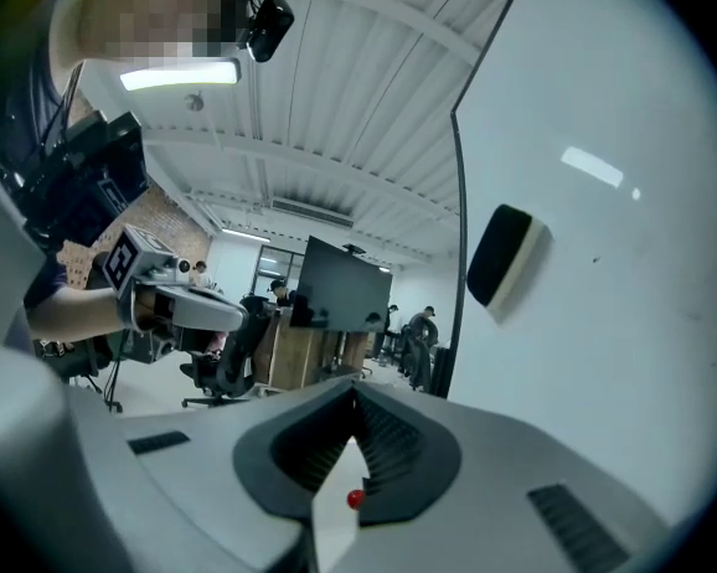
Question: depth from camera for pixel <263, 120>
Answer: 4.8 ft.

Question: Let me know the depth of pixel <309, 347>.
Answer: 6.5 ft.

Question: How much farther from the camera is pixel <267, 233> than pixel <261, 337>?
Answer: 8.1 ft.

